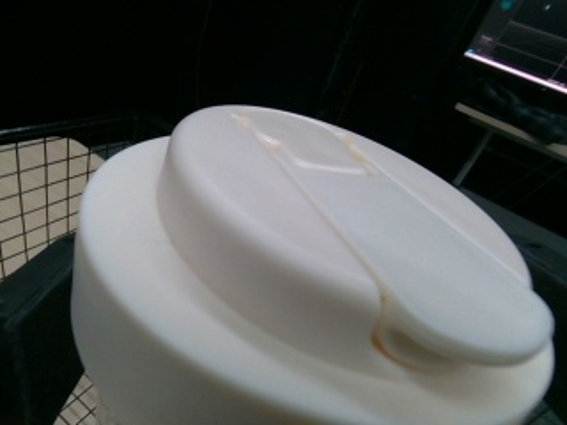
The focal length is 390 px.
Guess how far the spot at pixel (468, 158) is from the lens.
1.71 m
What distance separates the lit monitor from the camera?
1.46 m
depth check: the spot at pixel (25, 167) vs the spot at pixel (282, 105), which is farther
the spot at pixel (282, 105)
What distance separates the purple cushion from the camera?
purple cushion not found
